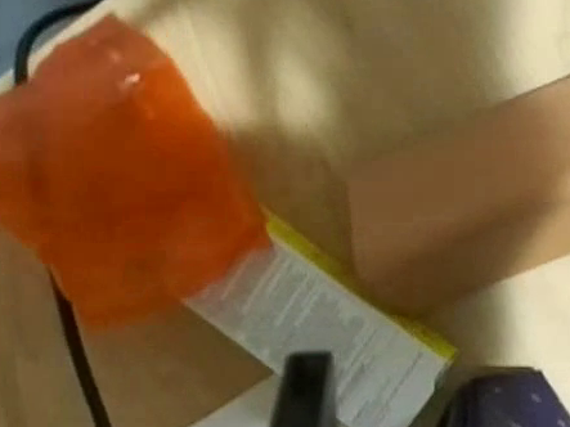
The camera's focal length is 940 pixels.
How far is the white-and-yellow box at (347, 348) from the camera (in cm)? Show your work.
Real size ≈ 10.4 cm
Edges: (238, 268), (424, 405)
Size in the image = √((424 − 238)² + (405 − 268)²) = 231 px
Distance = focal length × real size / size in the image = 940 × 10.4 / 231 = 42.3 cm
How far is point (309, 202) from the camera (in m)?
0.452
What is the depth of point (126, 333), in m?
0.475
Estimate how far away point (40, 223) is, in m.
0.400
